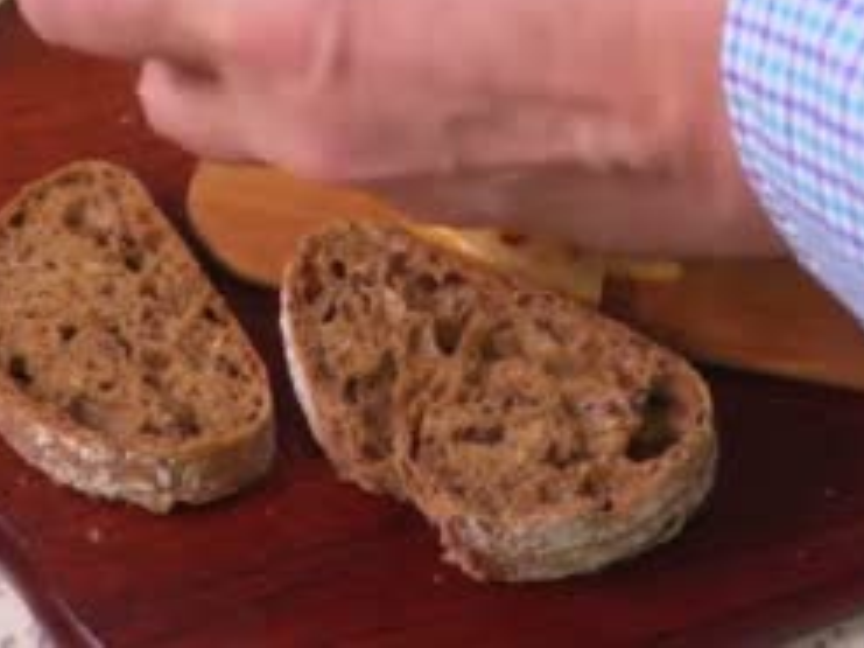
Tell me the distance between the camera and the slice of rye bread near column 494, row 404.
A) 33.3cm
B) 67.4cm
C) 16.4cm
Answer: B
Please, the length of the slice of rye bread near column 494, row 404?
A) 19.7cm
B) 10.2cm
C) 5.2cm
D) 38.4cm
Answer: B
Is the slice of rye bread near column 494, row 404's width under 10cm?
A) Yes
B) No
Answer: A
